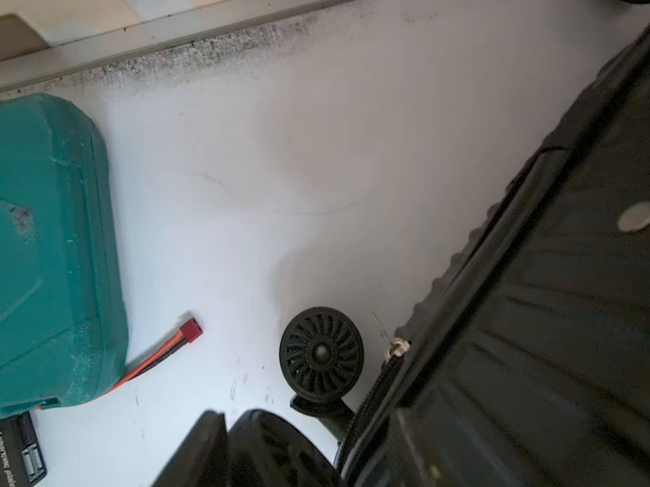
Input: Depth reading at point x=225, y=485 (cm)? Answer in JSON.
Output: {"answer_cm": 8.6}
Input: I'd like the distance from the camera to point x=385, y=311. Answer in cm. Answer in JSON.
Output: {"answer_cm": 27.3}
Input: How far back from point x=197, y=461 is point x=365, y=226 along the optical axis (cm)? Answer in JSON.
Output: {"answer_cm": 19.9}
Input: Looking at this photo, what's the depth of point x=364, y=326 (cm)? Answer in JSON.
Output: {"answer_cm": 27.3}
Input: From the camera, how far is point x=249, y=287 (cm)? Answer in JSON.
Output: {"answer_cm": 27.3}
